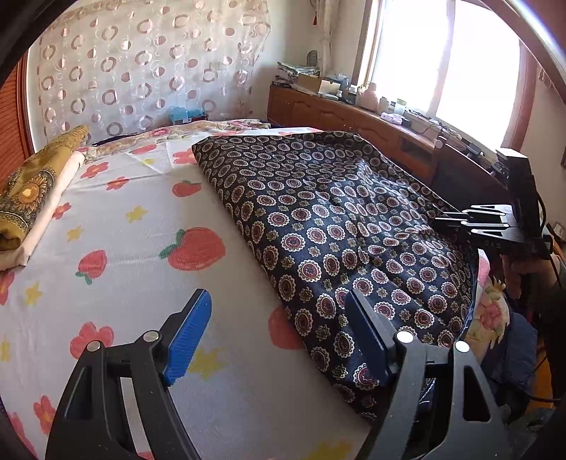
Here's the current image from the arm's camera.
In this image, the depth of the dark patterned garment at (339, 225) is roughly 17 centimeters.
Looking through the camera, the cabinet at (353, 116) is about 127 centimeters away.
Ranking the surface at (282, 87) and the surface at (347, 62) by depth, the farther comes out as the surface at (282, 87).
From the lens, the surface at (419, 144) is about 97 centimeters away.
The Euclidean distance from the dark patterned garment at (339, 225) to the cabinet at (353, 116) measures 145 centimeters.
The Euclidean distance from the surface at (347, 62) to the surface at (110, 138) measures 201 centimeters.
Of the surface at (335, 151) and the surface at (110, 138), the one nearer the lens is the surface at (335, 151).
